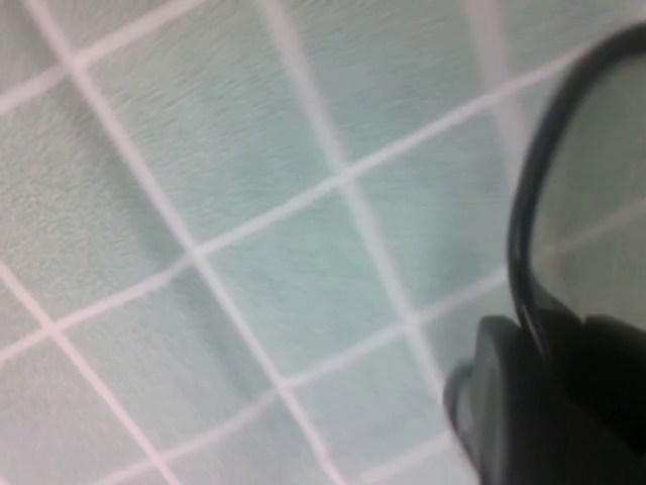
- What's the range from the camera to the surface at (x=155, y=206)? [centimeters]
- about 14.0cm
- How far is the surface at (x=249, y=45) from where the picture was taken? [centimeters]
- about 12.7cm
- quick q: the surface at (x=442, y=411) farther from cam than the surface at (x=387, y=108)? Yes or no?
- yes
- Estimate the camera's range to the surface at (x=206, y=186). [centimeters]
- about 14.0cm
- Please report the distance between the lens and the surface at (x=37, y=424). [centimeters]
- about 16.0cm
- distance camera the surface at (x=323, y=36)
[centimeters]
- about 12.9cm
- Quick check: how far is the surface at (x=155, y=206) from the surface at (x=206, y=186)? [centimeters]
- about 1.2cm
